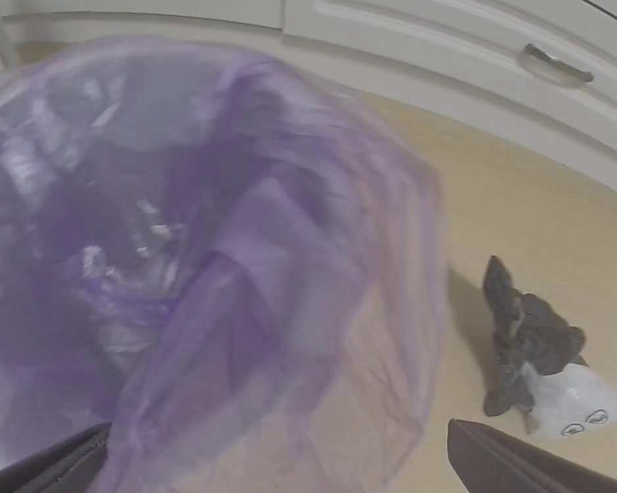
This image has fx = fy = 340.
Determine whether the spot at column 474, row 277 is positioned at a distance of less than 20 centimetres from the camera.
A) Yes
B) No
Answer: B
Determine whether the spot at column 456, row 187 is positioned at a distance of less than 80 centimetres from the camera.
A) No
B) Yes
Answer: B
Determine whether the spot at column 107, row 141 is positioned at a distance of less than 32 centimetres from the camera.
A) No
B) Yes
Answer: B
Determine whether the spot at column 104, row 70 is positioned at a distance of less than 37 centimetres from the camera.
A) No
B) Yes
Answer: B
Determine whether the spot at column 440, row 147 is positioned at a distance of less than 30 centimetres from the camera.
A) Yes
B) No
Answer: B
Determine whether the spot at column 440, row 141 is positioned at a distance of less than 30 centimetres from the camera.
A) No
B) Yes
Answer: A
